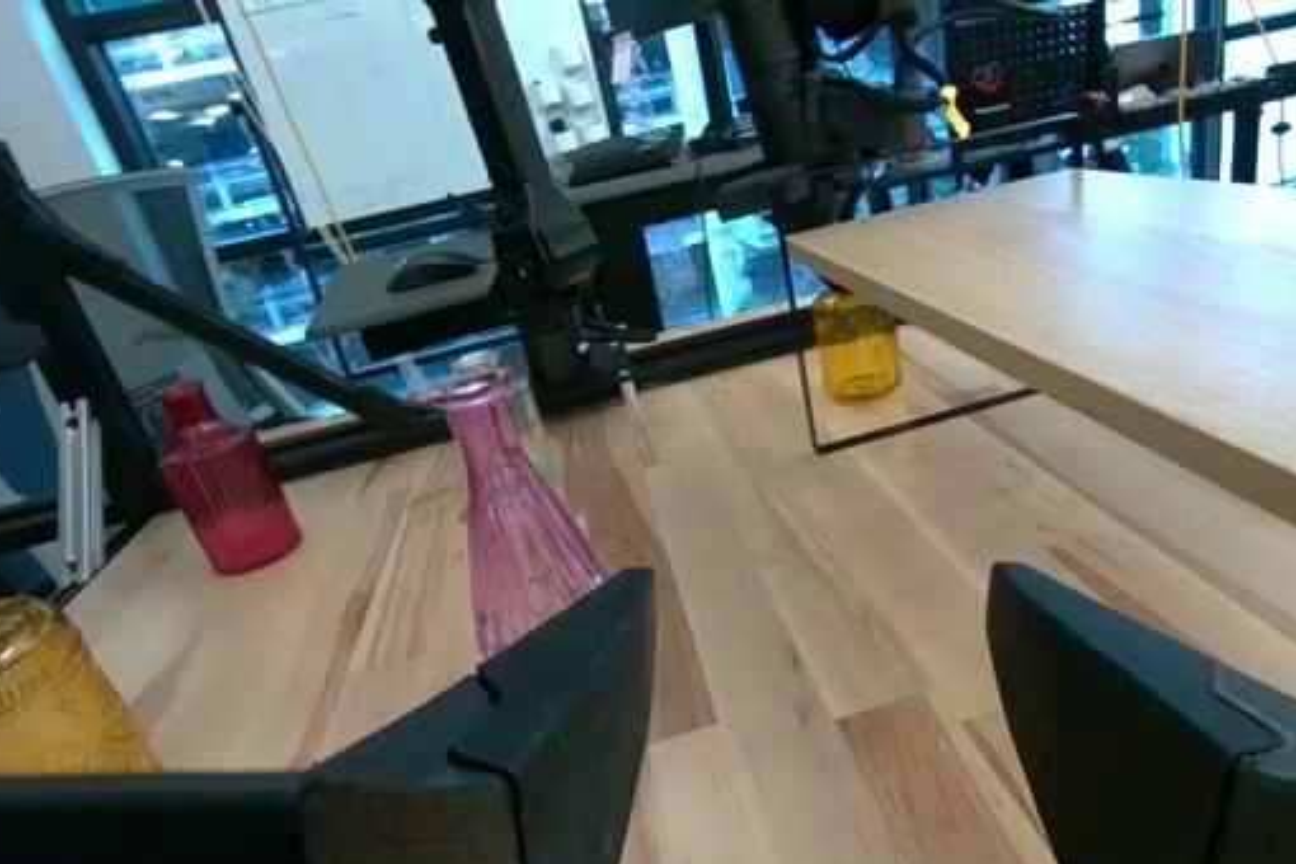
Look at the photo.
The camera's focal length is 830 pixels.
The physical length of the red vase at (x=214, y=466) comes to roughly 0.13 m.
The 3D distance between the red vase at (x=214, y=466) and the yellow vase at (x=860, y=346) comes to 0.45 m.
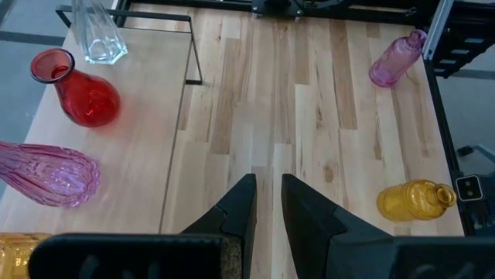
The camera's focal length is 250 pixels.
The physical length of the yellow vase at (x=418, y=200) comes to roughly 0.13 m.
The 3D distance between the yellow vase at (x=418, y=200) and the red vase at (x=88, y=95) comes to 0.49 m.
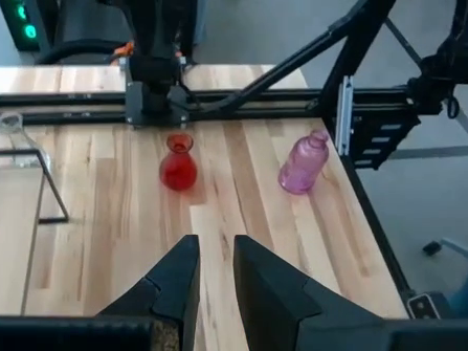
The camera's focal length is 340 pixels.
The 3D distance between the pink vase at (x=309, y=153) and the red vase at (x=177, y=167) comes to 0.22 m.
